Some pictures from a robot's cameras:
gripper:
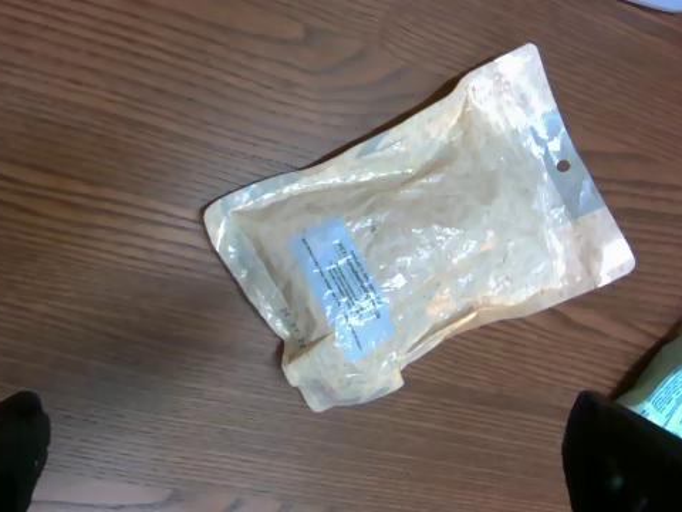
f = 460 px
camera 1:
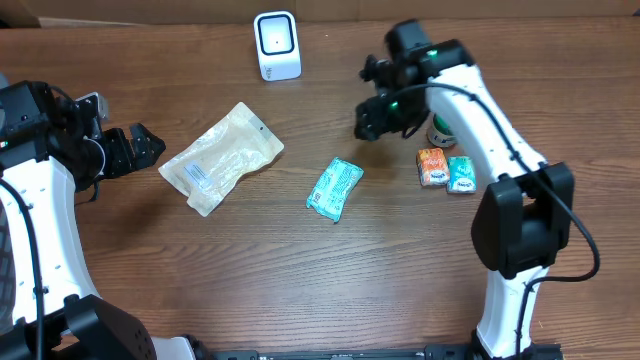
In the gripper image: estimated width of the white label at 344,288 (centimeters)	3.2
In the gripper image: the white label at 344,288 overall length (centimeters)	7.6
